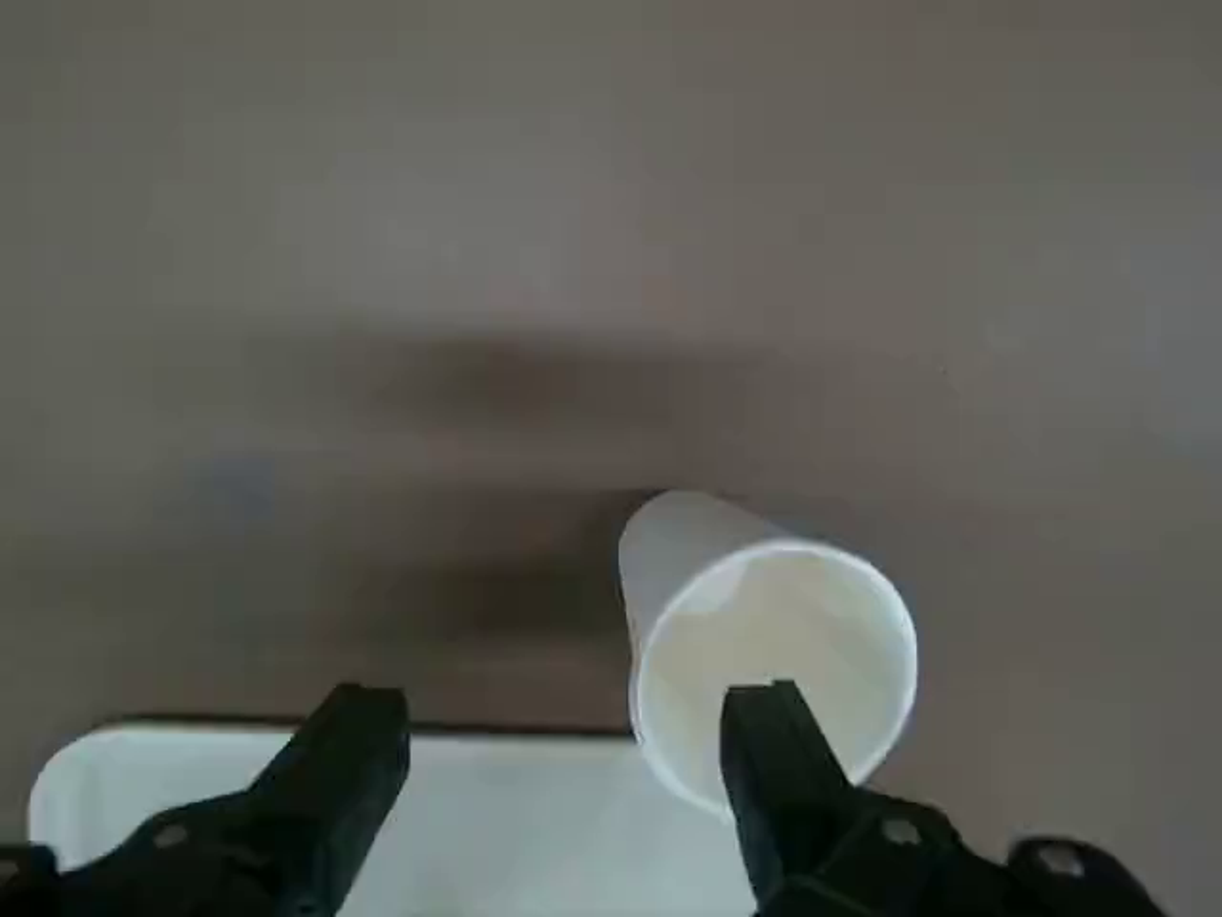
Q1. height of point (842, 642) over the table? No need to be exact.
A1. 8 cm

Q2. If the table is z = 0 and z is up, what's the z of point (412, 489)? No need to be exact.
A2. 0 cm

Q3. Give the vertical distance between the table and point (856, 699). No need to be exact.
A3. 9 cm

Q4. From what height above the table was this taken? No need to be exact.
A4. 27 cm

